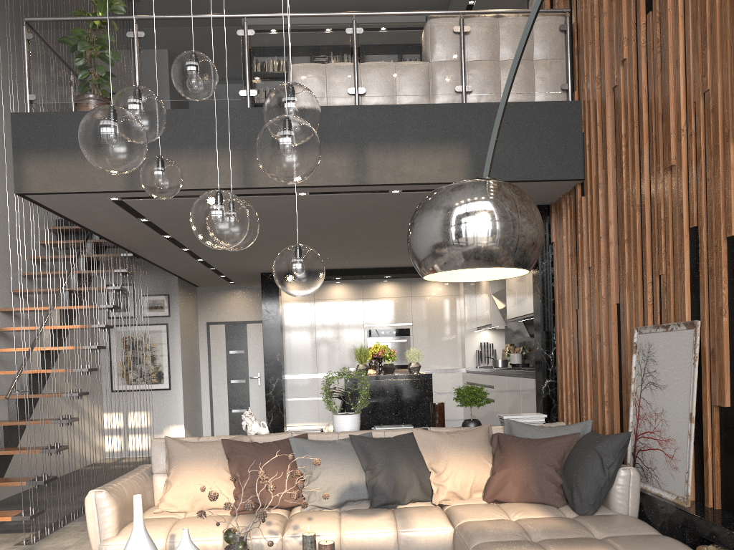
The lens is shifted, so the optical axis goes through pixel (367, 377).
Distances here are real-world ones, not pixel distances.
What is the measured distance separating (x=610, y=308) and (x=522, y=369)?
2.23 meters

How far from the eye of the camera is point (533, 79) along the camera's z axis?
4885 millimetres

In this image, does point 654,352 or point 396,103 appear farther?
point 396,103

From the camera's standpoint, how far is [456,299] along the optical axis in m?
9.57

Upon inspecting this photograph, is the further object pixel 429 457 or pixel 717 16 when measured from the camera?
pixel 429 457

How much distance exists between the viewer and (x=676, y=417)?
11.5 feet

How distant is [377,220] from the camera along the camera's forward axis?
6.00 m

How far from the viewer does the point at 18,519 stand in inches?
186

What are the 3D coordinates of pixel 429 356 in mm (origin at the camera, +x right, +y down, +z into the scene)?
(958, -317, 9580)

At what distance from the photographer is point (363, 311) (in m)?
9.53

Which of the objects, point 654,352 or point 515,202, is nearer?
point 515,202

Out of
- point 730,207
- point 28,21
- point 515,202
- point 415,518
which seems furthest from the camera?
point 28,21

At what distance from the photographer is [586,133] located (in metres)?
4.74

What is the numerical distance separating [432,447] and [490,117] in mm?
2592

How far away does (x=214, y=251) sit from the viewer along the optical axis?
734 centimetres

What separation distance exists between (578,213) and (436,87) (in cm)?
149

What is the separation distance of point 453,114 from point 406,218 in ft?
4.25

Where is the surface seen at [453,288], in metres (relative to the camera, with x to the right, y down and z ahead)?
(1.32, -1.35, 9.57)

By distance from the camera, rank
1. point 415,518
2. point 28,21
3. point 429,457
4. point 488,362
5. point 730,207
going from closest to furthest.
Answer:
point 730,207
point 415,518
point 429,457
point 28,21
point 488,362

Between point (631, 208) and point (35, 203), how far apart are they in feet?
14.6

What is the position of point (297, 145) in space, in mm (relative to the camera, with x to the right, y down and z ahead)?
(-241, -807, 2186)

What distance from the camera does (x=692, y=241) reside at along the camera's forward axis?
3419mm

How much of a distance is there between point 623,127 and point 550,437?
211cm
